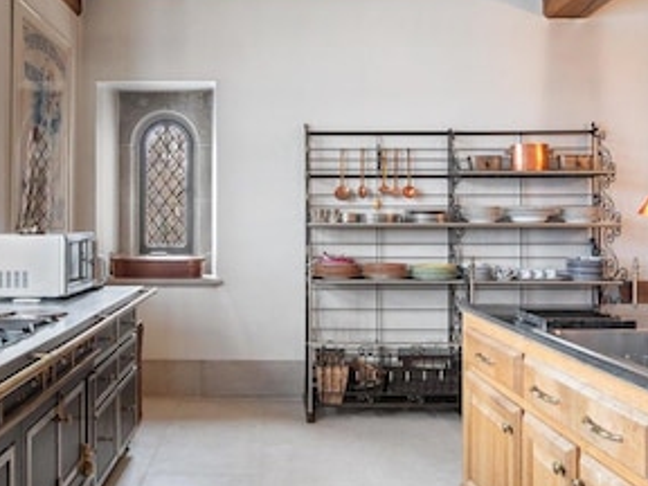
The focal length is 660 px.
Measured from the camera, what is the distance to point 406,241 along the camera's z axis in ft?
15.4

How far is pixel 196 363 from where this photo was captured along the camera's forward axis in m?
4.55

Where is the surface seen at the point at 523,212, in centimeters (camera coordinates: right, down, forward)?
(129, -20, 449)

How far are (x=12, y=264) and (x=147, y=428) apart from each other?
1.45 metres

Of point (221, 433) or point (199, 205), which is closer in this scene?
point (221, 433)

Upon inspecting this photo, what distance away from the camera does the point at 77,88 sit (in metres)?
4.41

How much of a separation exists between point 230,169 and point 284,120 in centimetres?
51

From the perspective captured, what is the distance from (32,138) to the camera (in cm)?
347

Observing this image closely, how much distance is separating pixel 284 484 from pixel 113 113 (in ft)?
9.68

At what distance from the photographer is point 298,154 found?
4591 mm

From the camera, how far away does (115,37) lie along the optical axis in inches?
176

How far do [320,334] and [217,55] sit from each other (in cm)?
208

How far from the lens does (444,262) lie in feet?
15.2

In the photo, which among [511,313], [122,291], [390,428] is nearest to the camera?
[511,313]

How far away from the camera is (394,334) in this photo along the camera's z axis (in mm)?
4675

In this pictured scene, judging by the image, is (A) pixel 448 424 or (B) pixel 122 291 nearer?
(B) pixel 122 291

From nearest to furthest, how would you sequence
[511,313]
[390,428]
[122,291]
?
[511,313] → [122,291] → [390,428]

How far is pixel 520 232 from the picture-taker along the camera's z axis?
4749 millimetres

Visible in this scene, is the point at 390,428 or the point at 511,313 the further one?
the point at 390,428

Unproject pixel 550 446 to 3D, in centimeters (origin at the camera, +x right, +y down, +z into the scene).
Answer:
(65, 59, 200)

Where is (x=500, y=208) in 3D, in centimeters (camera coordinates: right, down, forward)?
(115, -23, 451)

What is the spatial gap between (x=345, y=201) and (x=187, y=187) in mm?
1175

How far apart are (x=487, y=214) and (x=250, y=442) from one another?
84.9 inches
